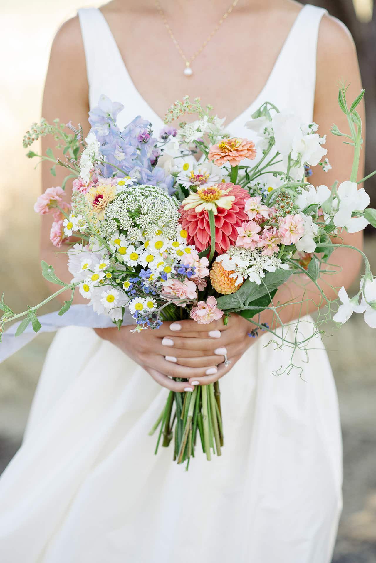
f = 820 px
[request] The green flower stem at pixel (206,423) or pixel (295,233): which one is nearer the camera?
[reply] pixel (295,233)
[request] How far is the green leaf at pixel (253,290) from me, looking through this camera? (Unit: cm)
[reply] 78.4
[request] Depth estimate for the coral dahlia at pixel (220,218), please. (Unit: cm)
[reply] 73.5
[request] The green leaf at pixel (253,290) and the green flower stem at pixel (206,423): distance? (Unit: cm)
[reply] 20.4
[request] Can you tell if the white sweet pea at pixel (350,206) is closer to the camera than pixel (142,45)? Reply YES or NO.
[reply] YES.
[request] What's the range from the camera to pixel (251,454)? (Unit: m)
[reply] 0.985
